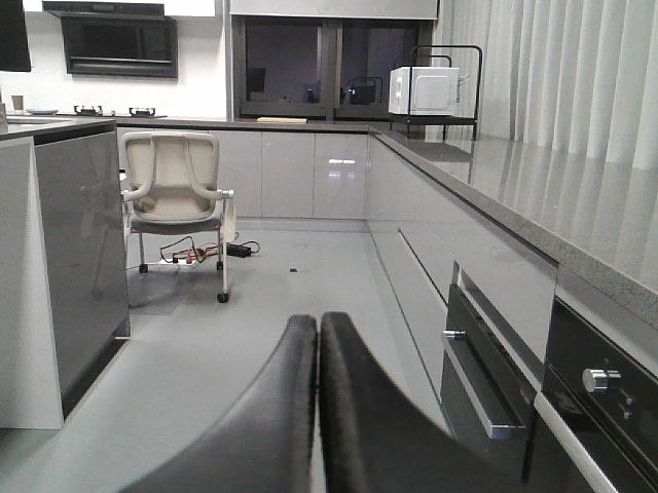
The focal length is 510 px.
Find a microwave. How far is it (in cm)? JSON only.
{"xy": [435, 84], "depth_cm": 260.8}
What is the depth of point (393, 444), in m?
0.068
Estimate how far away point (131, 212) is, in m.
2.500
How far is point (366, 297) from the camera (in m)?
2.705
